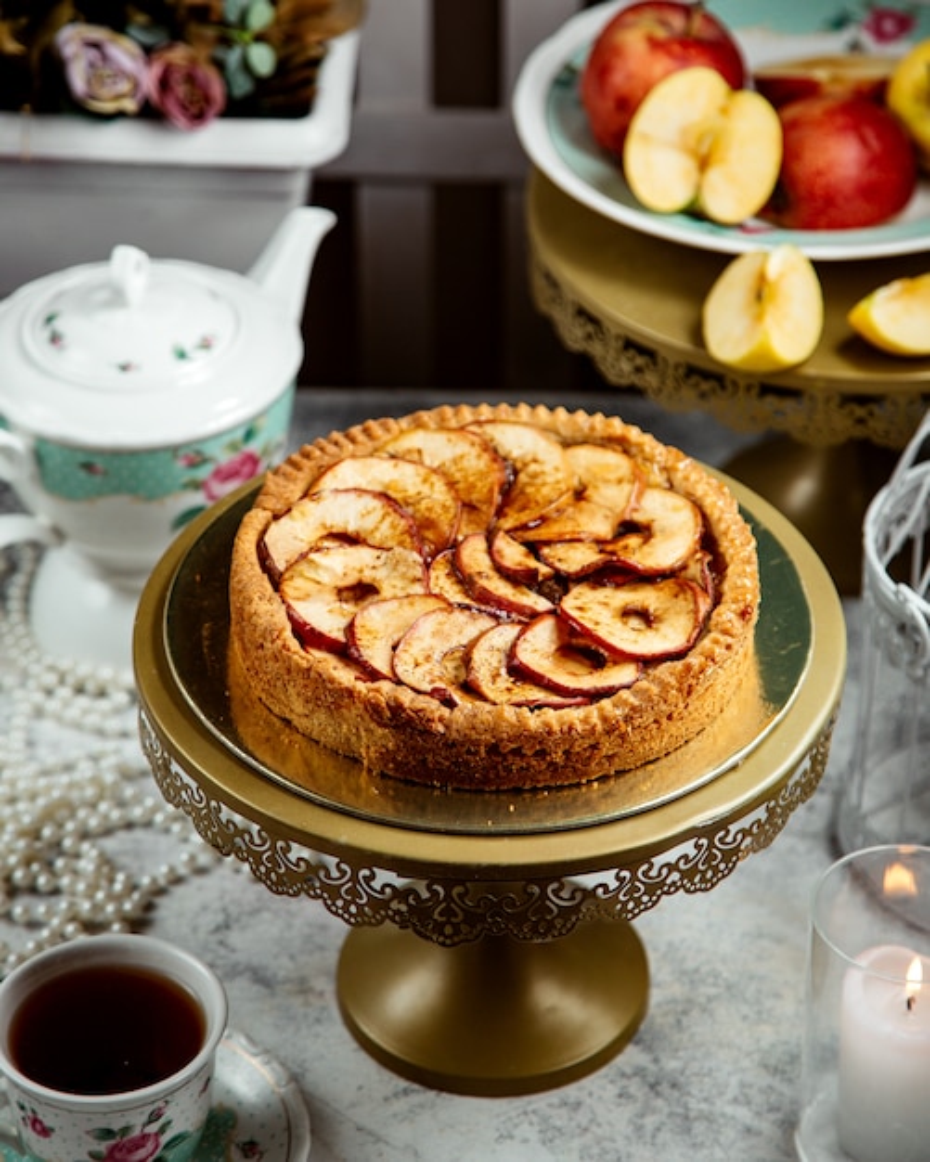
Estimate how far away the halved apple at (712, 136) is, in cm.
132.6
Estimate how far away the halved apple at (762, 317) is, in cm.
125.6
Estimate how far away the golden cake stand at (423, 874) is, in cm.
101.8
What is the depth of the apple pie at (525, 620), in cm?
104.5
